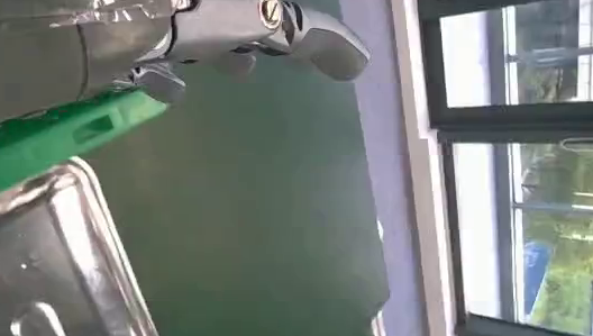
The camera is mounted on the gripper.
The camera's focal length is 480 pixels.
> How far is the surface at <397, 48> from where the picture was taken? Answer in a sentence.
That's 2.41 m.
> Distance of the surface at <456, 255> from the lens? Answer in a sentence.
I'd say 2.88 m.
> The surface at <422, 297> is less than 4.9 m from camera, true? Yes or no?
Yes
